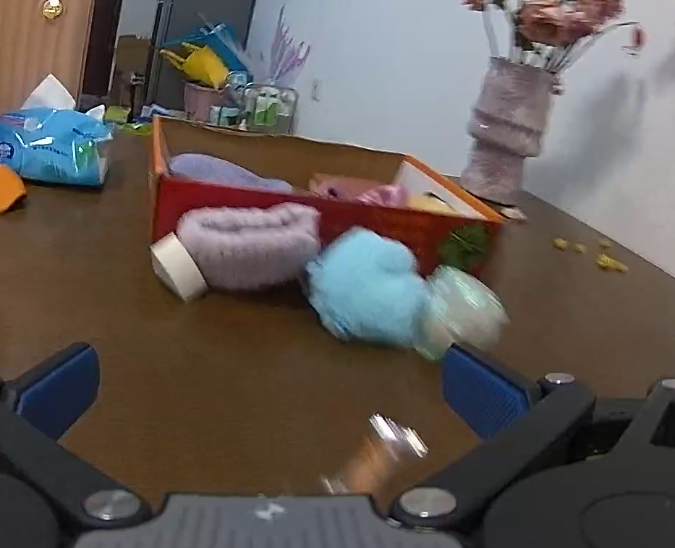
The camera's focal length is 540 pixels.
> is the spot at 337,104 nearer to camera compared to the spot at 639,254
no
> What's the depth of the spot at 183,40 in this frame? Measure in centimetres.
278
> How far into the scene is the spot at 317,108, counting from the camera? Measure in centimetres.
210
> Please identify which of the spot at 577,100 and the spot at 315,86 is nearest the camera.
spot at 577,100
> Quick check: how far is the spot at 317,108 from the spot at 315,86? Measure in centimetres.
11
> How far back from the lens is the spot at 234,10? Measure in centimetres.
292
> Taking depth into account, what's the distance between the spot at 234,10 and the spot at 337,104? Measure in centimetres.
148
